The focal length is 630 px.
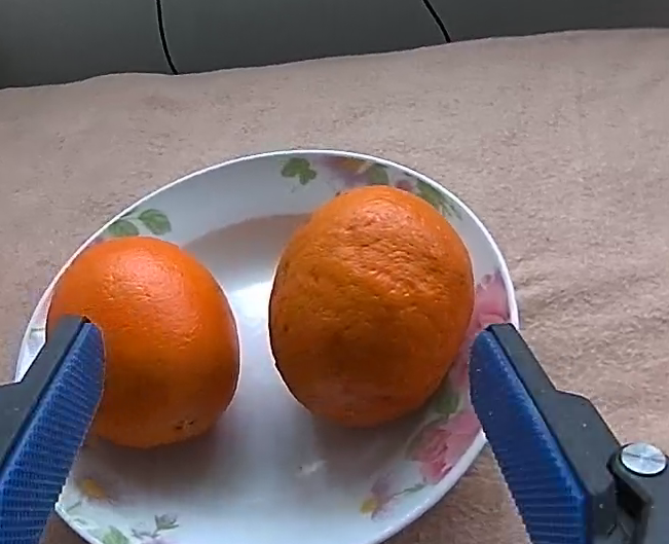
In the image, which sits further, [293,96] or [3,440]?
[293,96]

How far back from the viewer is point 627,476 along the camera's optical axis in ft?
0.251

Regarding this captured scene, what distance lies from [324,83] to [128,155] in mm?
120

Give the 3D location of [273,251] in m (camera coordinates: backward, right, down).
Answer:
(-0.264, -0.025, -0.009)

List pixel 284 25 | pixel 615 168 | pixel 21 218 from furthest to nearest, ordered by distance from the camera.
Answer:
pixel 284 25 > pixel 21 218 > pixel 615 168

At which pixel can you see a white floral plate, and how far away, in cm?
[277,534], 17.3 cm

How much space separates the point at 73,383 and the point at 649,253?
21.8 cm

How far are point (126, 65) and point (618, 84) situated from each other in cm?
44.2

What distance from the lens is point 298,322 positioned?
174 mm

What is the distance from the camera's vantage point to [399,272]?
167 mm

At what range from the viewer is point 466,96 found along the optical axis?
1.049 feet

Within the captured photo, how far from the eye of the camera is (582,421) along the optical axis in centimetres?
8.9

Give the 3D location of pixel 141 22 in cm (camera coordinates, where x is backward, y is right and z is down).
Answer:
(-51.4, -17.2, -22.0)

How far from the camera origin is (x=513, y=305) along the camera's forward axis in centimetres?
19.7

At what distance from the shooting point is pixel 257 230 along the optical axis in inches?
10.52

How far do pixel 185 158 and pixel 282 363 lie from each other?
0.183m

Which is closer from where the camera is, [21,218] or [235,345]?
[235,345]

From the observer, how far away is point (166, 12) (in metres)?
0.503
